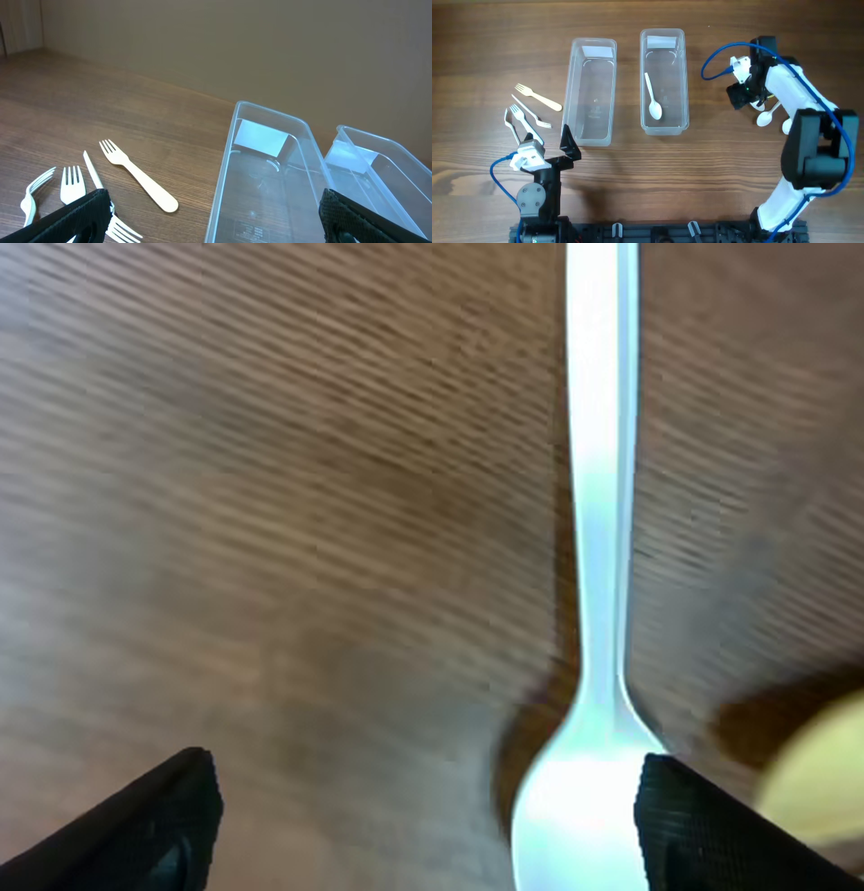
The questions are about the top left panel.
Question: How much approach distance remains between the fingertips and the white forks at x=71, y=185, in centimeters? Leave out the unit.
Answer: 13.7

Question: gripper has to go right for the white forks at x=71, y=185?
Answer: no

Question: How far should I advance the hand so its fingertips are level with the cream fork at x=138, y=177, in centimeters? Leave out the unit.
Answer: 17.2

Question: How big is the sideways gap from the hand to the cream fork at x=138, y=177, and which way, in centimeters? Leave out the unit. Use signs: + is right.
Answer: -10.9

